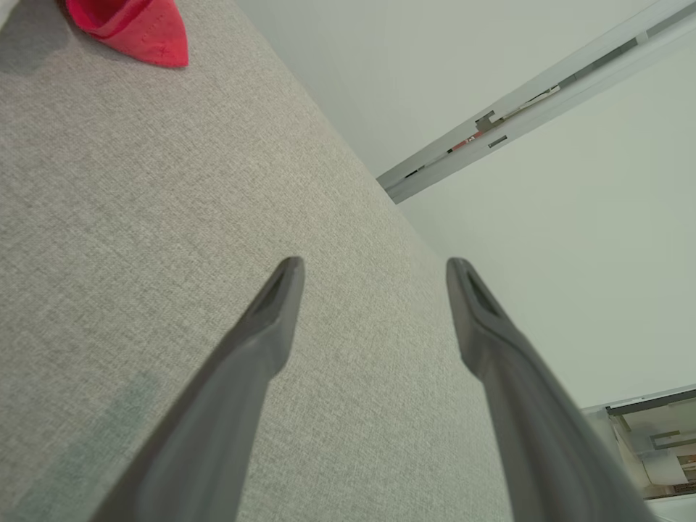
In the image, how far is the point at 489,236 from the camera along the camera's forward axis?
0.758 m

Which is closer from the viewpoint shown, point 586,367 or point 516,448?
point 516,448

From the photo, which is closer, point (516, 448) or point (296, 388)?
point (516, 448)

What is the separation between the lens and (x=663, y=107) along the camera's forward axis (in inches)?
20.88

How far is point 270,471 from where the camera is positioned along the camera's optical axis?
171mm

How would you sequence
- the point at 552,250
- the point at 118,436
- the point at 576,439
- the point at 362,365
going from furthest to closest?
the point at 552,250 > the point at 362,365 > the point at 118,436 > the point at 576,439

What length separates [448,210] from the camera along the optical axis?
740mm

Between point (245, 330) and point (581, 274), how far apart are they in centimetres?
88.4

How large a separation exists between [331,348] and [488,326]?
0.164m

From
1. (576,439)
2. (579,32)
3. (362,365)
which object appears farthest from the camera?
(579,32)

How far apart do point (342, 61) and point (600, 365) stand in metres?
1.017

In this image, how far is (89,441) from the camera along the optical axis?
0.420 feet

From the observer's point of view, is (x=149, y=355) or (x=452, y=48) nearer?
(x=149, y=355)

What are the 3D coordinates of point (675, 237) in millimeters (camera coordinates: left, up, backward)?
(-663, 47, -665)

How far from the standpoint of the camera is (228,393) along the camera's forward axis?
0.067 m

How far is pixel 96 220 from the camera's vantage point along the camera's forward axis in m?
0.155

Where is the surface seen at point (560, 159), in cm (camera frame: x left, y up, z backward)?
(-39.4, 18.7, -62.4)

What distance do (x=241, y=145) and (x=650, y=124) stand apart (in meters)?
0.679

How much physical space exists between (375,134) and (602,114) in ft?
1.288

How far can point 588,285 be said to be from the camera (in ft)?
2.568

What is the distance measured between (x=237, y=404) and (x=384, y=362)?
0.210m

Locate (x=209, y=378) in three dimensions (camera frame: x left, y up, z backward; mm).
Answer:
(26, -22, -67)

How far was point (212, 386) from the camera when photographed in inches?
2.59
